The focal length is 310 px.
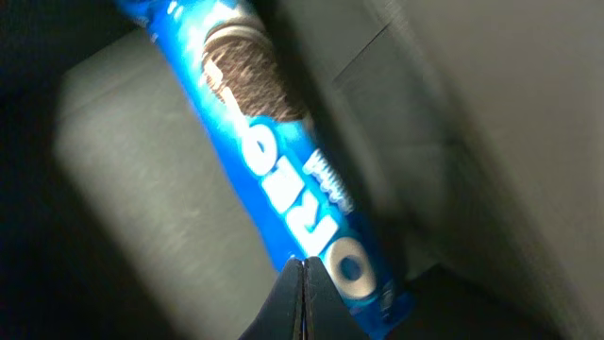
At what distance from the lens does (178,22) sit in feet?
0.385

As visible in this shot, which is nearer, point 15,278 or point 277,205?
point 277,205

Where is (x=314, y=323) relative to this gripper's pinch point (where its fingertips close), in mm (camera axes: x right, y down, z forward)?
(3, -5, -37)

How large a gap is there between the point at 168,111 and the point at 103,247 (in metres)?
0.079

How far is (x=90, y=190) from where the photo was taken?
0.156 m

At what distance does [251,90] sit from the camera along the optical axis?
4.70 inches

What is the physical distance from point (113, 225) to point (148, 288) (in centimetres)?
3.8

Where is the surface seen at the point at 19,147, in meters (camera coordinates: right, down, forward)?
(-0.141, -0.010, 0.152)

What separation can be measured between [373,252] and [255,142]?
0.070 metres

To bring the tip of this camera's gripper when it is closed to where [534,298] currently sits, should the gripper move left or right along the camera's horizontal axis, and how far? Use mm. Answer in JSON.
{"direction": "right", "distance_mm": 85}

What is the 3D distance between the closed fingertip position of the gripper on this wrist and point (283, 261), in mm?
42

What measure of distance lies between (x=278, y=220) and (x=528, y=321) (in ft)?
0.334

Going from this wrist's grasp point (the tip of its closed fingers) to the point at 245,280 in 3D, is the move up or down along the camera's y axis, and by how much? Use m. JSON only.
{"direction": "down", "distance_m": 0.025}

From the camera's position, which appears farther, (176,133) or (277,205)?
(176,133)

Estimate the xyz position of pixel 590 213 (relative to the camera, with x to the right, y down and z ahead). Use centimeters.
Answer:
(14.1, 2.2, 14.7)

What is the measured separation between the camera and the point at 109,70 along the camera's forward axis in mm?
154

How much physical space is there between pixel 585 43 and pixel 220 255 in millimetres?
211

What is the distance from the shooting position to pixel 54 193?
0.155m

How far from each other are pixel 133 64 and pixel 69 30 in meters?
0.031

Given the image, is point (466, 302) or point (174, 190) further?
point (174, 190)

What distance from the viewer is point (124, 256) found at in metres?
0.160

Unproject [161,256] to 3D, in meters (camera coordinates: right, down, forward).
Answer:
(-0.073, 0.047, 0.161)

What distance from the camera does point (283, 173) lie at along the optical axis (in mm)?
123

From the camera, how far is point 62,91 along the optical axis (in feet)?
0.499

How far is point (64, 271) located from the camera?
0.157m
